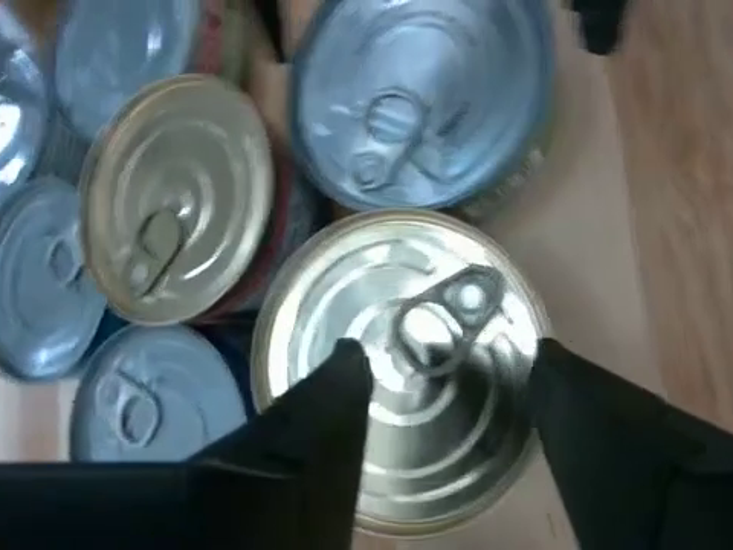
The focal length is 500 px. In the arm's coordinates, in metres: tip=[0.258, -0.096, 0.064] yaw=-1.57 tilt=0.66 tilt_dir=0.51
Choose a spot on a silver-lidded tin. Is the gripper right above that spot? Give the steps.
Silver-lidded tin: pixel (399, 344)
Where the gripper would land: (465, 368)
Gap right in the picture ≈ -0.018 m
Gap up in the picture ≈ 0.007 m
Picture right, in the arm's axes = (cos(yaw), sin(yaw)) = (cos(-1.57), sin(-1.57)) = (0.001, -1.000)
Picture up, in the arm's axes = (-sin(yaw), cos(yaw)) = (1.000, 0.001)
Move = gap right · picture right + gap up · picture up = -0.018 · (0.001, -1.000) + 0.007 · (1.000, 0.001) = (0.007, 0.018) m
Target = tip + move = (0.258, -0.096) + (0.007, 0.018) = (0.265, -0.078) m
Distance to move = √(0.007² + 0.018²) = 0.019 m
Lined up (within 0.02 m)? 0.019 < 0.02, so yes
